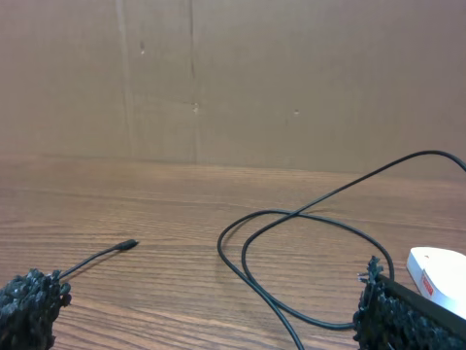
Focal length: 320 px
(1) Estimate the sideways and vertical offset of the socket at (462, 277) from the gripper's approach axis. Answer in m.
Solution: 0.218 meters right / 0.125 meters down
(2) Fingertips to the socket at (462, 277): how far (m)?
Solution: 0.288 meters
